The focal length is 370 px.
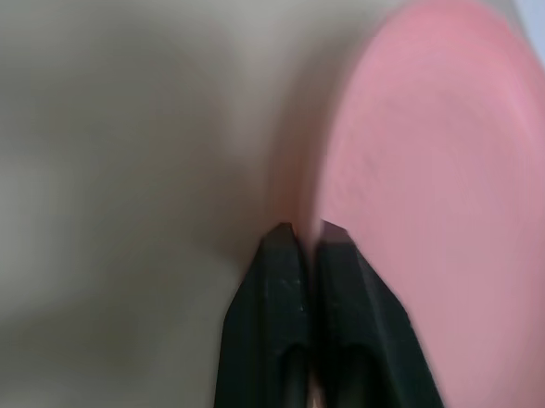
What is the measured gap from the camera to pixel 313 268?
7.9cm

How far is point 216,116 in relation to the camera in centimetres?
11.5

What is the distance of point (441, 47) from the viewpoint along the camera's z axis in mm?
154

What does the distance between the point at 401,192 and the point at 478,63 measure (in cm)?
8.6

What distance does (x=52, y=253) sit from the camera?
83mm

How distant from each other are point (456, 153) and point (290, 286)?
0.130 m

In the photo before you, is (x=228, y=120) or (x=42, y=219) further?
(x=228, y=120)

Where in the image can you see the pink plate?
(434,201)

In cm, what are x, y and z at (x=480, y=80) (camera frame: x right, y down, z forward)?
(10.0, -6.0, 17.5)

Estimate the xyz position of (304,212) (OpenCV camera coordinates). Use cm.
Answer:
(0.8, 0.2, 9.5)

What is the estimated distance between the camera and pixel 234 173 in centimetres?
11.3

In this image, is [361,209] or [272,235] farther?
[361,209]

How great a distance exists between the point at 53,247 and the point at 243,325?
5.1cm

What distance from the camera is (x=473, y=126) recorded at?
17.5cm

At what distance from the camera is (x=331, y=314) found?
6.4cm

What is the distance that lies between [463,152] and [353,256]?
0.402ft

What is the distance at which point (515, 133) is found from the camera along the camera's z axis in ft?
0.648

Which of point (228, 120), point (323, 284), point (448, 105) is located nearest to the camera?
point (323, 284)
